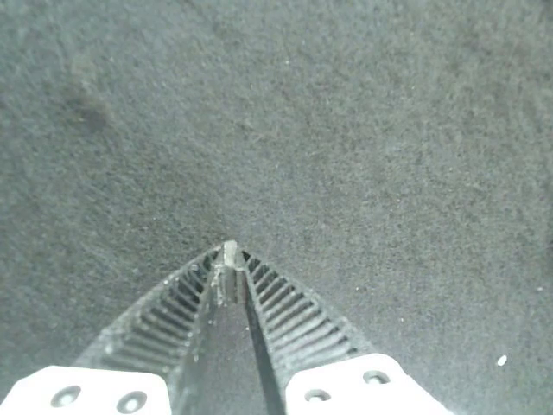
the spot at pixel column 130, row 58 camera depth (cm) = 15.4
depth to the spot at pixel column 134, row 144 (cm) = 15.7
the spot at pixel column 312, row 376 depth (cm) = 7.8
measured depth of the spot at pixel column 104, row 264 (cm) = 15.6
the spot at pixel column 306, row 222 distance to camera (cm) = 16.9
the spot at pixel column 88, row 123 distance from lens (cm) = 15.4
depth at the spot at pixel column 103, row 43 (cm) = 15.1
